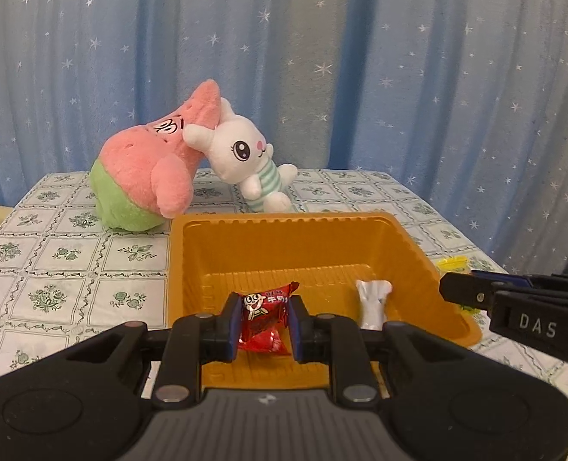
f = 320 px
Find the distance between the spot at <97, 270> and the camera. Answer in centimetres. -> 33.8
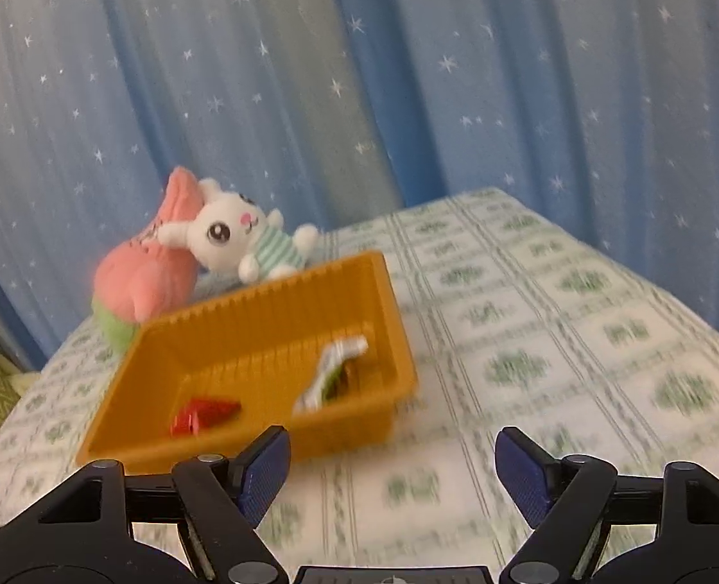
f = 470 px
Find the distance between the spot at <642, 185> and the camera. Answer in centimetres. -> 74.3
